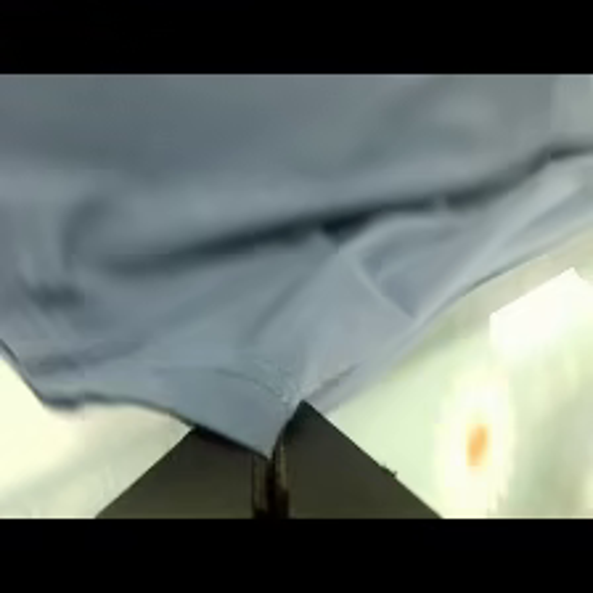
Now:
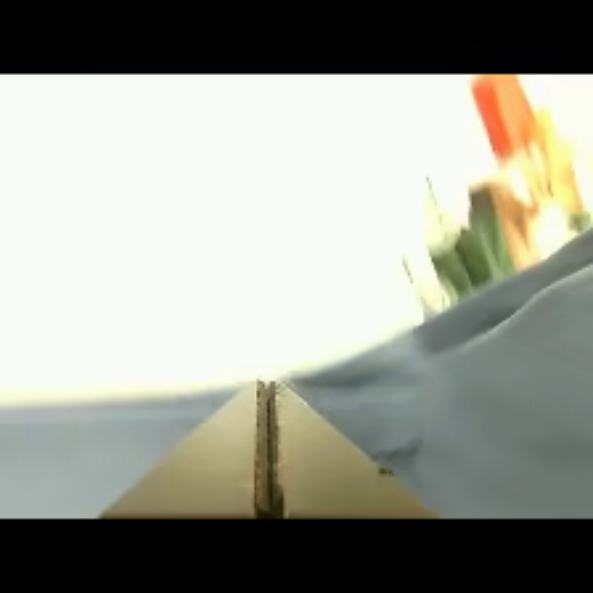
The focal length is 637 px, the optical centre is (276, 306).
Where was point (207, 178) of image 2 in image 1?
out of view
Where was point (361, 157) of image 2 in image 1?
out of view
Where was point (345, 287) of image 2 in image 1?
out of view
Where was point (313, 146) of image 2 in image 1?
out of view
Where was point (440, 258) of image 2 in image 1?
out of view
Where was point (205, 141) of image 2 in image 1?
out of view
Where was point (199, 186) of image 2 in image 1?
out of view
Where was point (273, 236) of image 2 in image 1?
out of view
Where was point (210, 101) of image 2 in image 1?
out of view
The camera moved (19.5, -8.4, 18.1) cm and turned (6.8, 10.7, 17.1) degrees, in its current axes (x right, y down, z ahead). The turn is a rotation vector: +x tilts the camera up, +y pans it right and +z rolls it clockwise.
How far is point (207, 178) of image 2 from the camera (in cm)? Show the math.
In image 1: out of view, so can't triangulate
Depth ≈ 48.4 cm
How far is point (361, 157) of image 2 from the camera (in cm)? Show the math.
In image 1: out of view, so can't triangulate
Depth ≈ 68.8 cm
